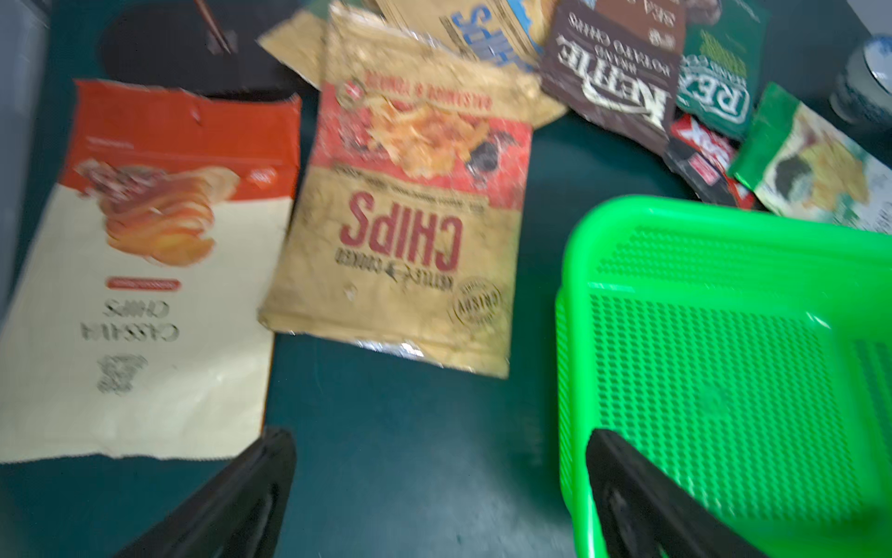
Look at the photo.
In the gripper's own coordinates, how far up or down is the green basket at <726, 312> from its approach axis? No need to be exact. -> Move 3 in down.
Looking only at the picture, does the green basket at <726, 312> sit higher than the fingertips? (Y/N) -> Y.
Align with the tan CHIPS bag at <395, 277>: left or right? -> Pretty sure it's left.
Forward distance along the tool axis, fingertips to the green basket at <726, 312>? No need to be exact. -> Roughly 7 in ahead of the tips.
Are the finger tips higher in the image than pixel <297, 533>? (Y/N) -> Y.
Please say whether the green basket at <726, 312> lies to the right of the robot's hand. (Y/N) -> Y
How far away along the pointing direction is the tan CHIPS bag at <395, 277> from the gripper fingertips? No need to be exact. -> 7 in more.
